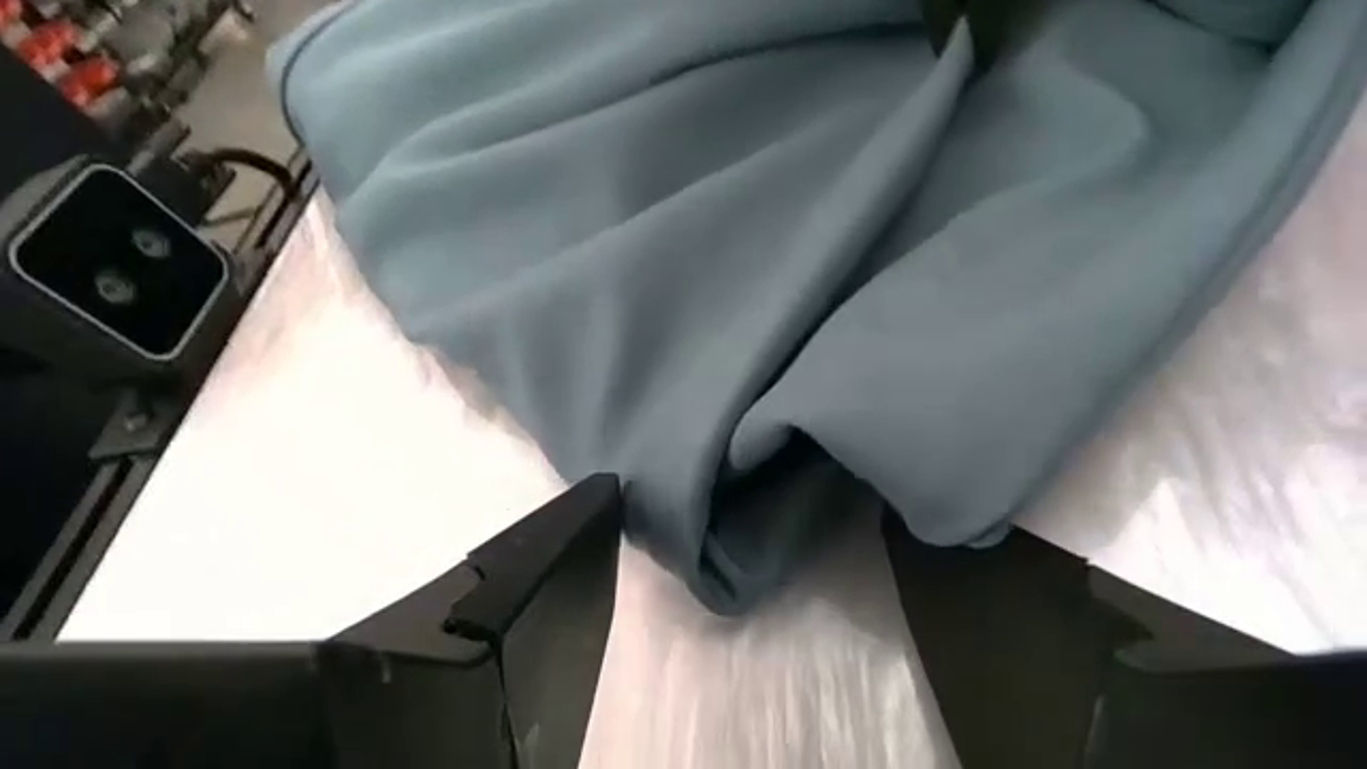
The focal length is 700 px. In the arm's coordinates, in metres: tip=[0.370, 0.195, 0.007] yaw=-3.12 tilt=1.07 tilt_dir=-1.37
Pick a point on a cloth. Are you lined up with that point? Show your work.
Cloth: at (737, 545)
Going straight down, the gripper lands at: (761, 519)
Gap right in the picture: about -0.004 m
Gap up in the picture: about -0.004 m
Picture right, in the arm's axes = (cos(yaw), sin(yaw)) = (cos(-3.12), sin(-3.12)) = (-1.000, -0.022)
Picture up, in the arm's axes = (-sin(yaw), cos(yaw)) = (0.022, -1.000)
Move = gap right * picture right + gap up * picture up = -0.004 * (-1.000, -0.022) + (-0.004) * (0.022, -1.000) = (0.004, 0.004) m
New position = tip + move = (0.370, 0.195) + (0.004, 0.004) = (0.374, 0.199) m
Length of the move = sqrt(0.004^2 + 0.004^2) = 0.006 m
Lined up (within 0.02 m)? 0.006 < 0.02, so yes
